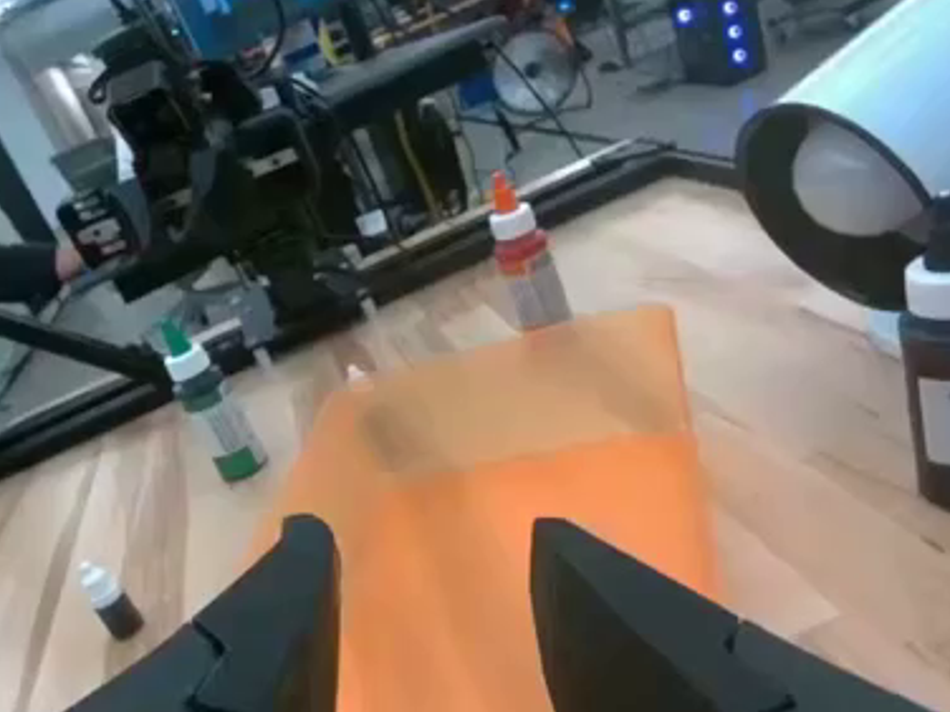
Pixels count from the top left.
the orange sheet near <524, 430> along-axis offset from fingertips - 329 mm
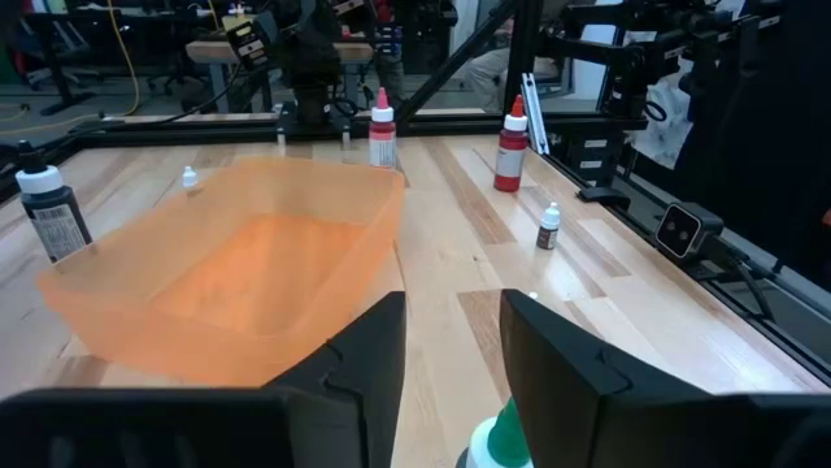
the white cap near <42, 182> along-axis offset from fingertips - 236 mm
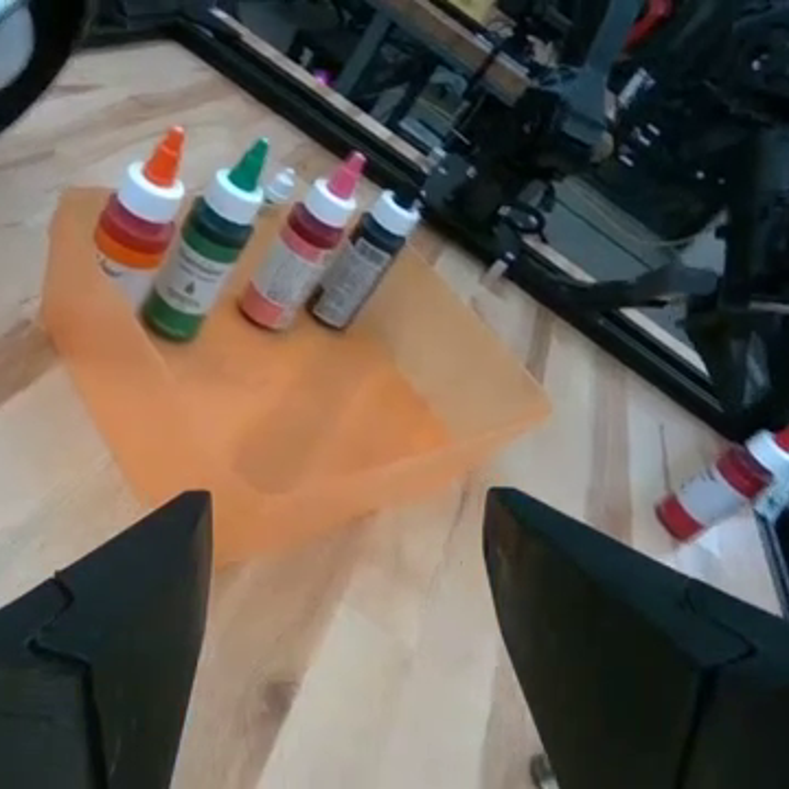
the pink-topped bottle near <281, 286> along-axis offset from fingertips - 330 mm
